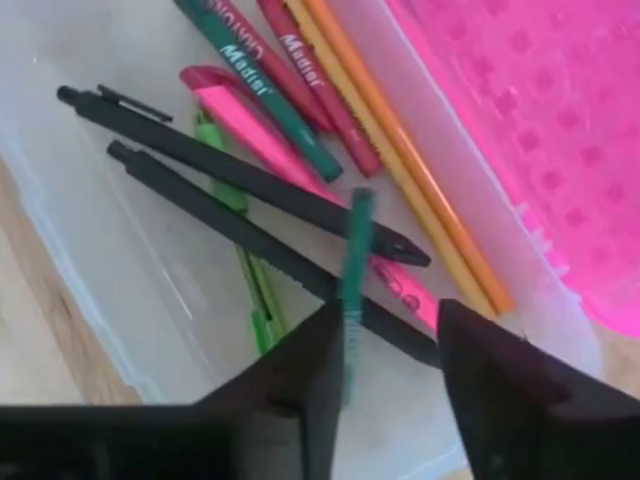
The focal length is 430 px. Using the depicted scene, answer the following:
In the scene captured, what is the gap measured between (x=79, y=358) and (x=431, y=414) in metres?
0.143

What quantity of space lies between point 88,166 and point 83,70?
3.9 centimetres

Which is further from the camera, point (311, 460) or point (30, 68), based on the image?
point (30, 68)

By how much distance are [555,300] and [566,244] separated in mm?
36

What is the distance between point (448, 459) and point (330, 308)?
0.102m

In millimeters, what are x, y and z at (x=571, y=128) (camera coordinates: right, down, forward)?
(94, -42, 156)

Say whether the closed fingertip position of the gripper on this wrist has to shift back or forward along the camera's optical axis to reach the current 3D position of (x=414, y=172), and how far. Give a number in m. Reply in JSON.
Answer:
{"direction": "forward", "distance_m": 0.046}

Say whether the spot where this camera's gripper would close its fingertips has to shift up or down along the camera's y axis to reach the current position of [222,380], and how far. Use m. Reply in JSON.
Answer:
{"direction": "down", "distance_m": 0.036}

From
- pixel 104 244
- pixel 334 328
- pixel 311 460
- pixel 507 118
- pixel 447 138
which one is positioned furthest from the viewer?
pixel 104 244

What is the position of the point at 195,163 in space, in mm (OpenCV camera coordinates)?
(-44, -27, 158)

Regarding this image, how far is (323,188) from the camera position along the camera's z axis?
15.9 centimetres

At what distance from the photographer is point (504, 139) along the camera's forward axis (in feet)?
0.522

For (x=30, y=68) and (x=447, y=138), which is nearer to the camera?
(x=447, y=138)

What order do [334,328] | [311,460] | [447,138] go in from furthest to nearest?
[447,138], [334,328], [311,460]

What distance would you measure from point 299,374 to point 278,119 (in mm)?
110

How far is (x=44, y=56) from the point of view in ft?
0.584

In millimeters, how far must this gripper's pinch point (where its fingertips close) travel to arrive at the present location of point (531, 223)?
54

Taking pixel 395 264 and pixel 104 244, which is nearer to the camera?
pixel 395 264

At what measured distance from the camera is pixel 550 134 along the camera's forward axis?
0.157m

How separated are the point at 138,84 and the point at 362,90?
90 millimetres

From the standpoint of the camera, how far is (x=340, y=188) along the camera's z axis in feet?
0.534

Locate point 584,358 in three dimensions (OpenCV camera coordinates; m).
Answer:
(0.079, 0.035, 0.123)

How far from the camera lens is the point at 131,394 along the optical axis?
179mm

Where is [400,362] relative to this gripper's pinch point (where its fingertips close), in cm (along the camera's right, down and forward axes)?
(1.2, 2.6, 5.3)

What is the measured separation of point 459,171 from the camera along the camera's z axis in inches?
5.50

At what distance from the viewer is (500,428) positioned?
2.75 inches

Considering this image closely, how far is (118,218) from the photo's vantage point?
17.8 cm
